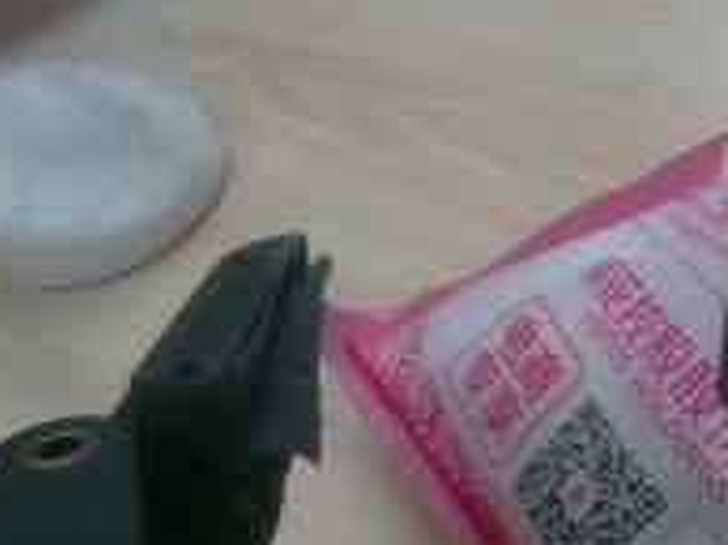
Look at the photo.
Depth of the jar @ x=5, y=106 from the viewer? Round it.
Roughly 0.20 m
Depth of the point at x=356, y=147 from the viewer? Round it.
Roughly 0.26 m
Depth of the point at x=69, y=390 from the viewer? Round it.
Roughly 0.22 m
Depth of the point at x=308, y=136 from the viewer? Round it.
Roughly 0.27 m
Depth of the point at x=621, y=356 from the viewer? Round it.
Roughly 0.12 m
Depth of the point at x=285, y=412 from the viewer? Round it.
Roughly 0.08 m
